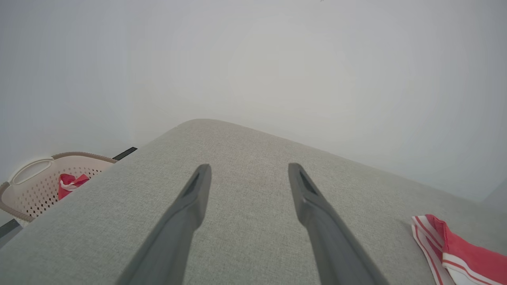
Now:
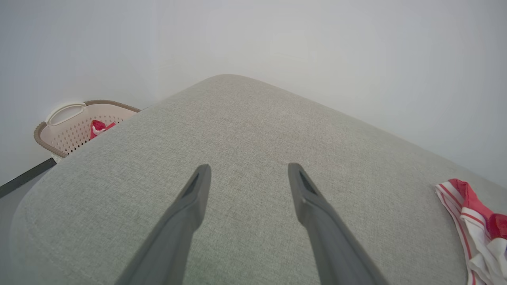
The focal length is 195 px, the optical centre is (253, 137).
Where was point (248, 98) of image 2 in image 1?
[216, 144]
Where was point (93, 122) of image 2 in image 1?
[62, 176]
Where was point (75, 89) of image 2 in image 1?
[41, 144]
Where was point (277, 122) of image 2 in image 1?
[244, 169]
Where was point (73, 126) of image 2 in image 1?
[39, 183]
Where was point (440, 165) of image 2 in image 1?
[408, 193]
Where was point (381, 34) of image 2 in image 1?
[337, 73]
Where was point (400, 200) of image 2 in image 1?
[369, 241]
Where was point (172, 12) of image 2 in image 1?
[144, 62]
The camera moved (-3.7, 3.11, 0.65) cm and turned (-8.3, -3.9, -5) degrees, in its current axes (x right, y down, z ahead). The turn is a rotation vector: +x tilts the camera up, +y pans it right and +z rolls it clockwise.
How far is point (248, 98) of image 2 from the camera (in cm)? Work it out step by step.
Same point in image 1: (216, 144)
Lens distortion: small
With the camera's turn undone = (216, 144) rotated by (8.3, 3.9, 5) degrees = (230, 113)
Shift in x = 230 - 248 = -18 px
Pixels from centre = 230 - 253 = -23 px
Depth = (focal length × move right - pixels from centre × move ahead) / shift = (195 × (-3.7) - (-23) × 0.65) / (-18) = (-721.5 - (-14.95)) / (-18) = -706.55 / (-18) = 39.3 cm
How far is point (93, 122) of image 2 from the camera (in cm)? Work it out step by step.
Same point in image 1: (62, 176)
Lens distortion: too large to triangulate
Depth ≈ 58.4 cm
